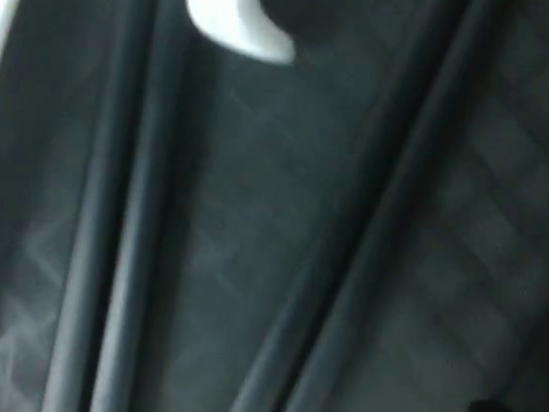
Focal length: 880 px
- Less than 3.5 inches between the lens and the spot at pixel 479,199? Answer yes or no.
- no
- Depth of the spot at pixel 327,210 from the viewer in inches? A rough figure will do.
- about 6 inches
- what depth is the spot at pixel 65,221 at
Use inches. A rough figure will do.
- about 6 inches
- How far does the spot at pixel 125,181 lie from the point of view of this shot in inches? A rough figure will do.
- about 6 inches
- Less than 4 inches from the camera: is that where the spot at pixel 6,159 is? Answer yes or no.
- no
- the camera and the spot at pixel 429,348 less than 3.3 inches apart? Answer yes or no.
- no
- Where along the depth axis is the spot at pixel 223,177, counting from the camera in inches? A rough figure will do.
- about 6 inches
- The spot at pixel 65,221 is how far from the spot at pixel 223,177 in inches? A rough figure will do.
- about 1 inch
